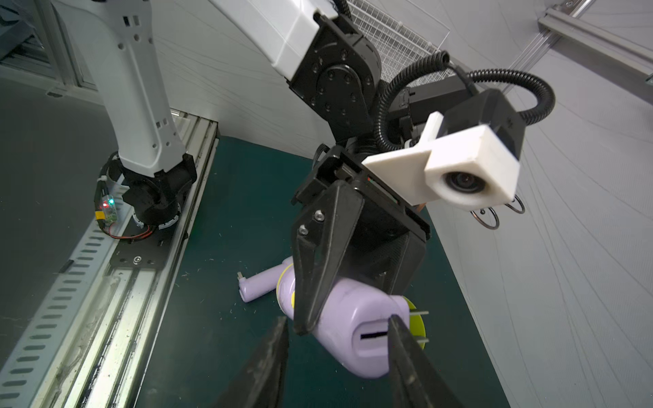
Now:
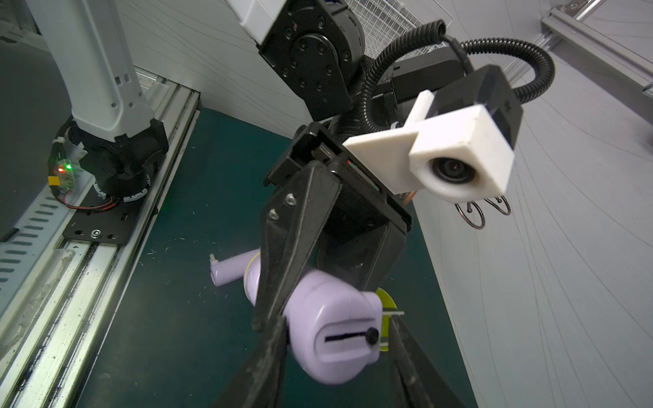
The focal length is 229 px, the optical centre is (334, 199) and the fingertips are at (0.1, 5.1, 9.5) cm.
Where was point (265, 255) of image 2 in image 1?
[298, 266]
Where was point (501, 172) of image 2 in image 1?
[508, 181]
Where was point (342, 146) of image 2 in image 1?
[362, 165]
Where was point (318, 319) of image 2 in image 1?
[353, 319]
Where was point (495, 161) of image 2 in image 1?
[502, 172]
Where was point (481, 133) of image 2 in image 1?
[487, 149]
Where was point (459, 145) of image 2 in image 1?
[468, 160]
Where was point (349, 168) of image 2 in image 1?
[369, 184]
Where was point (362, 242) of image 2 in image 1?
[385, 251]
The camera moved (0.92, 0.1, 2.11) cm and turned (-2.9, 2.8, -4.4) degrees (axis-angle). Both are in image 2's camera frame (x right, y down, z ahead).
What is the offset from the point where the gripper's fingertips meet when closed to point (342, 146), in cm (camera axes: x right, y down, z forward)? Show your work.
Same point in image 1: (362, 165)
Lens distortion: small
Without the rotation = (362, 165) rotated by (2.9, -2.8, 4.4) degrees = (354, 155)
Disparity in x = 354 - 342 = 12 px
Pixels from centre = 354 - 334 = 20 px
Depth = (focal length · move right - pixels from centre · move ahead) / disparity = (229 · 0.92 - 20 · 2.11) / 12 = (210.68 - 42.2) / 12 = 168.48 / 12 = 14.0 cm
Right of the camera ≈ 0.5 cm
Down from the camera ≈ -3.0 cm
Offset = (right, down, depth) - fingertips = (0.5, -3.0, 14.0) - (0.1, 5.1, 9.5) = (0.4, -8.1, 4.5) cm
Between the fingers? no
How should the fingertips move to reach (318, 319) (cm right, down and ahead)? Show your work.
Same point in image 1: (353, 319)
Lens distortion: small, but non-square pixels can throw off triangulation
Estimated depth ≈ 8.3 cm
Right of the camera ≈ -0.6 cm
Down from the camera ≈ 4.1 cm
Offset = (right, down, depth) - fingertips = (-0.6, 4.1, 8.3) - (0.1, 5.1, 9.5) = (-0.7, -1.0, -1.2) cm
Between the fingers? maybe
